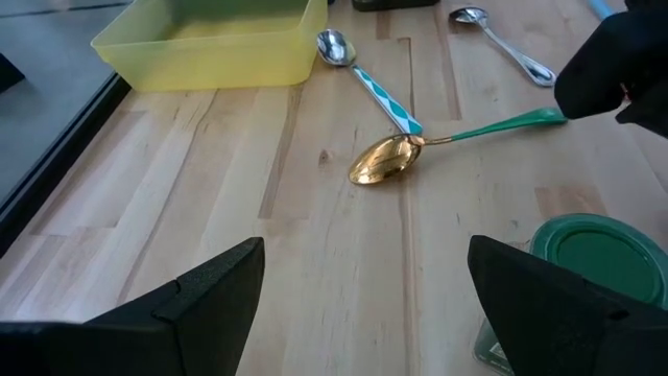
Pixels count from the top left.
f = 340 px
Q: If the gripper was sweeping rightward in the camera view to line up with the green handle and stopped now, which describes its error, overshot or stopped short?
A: stopped short
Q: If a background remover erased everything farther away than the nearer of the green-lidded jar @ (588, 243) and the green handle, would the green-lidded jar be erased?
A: no
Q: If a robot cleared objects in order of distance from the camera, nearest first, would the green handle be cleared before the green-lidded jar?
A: no
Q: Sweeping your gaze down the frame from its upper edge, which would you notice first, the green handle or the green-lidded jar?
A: the green handle
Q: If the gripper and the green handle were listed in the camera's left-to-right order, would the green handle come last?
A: yes
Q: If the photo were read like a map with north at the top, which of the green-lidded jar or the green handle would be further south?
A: the green-lidded jar
